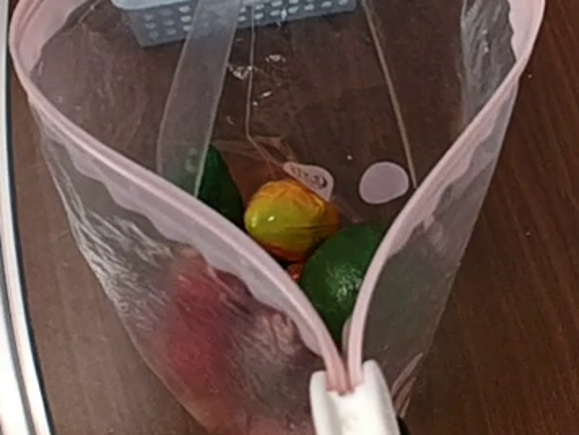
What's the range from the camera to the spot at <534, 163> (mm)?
Around 441 millimetres.
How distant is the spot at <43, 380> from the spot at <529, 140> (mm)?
Around 445 millimetres.
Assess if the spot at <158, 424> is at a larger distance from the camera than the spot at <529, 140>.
No.
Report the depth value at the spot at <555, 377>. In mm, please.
Around 404 millimetres.
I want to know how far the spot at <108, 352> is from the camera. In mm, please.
Around 392 millimetres.
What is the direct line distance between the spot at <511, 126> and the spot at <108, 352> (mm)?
Around 378 millimetres.
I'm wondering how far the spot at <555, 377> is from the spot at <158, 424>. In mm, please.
Around 312 millimetres.
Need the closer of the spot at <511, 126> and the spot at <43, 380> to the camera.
The spot at <43, 380>.
